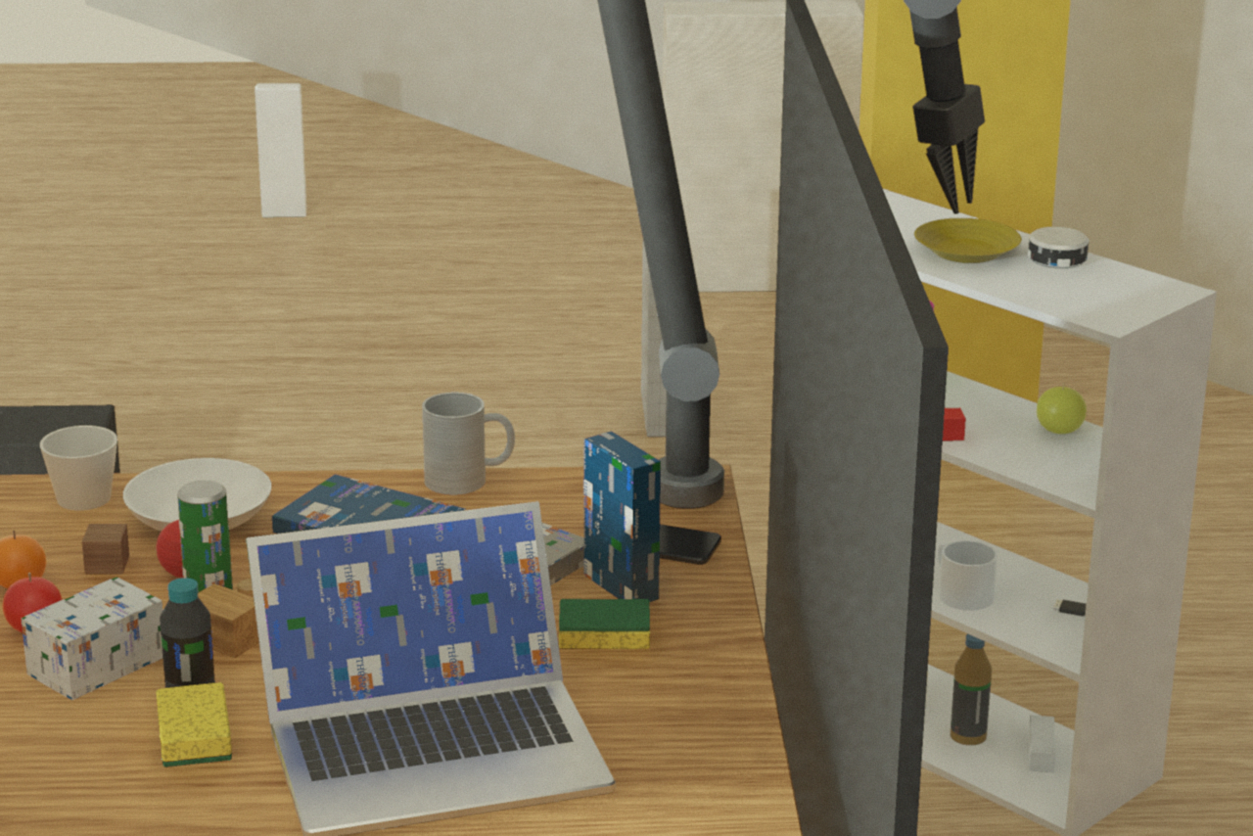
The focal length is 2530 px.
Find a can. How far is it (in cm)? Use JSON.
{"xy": [205, 534], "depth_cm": 274.7}
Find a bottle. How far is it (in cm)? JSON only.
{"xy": [186, 637], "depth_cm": 258.4}
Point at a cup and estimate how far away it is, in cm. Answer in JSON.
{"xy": [80, 465], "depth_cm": 296.5}
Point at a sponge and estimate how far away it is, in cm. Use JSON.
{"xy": [194, 724], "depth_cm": 250.9}
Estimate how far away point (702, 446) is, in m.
3.003
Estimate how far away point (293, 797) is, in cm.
242.9
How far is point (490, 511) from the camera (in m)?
2.628
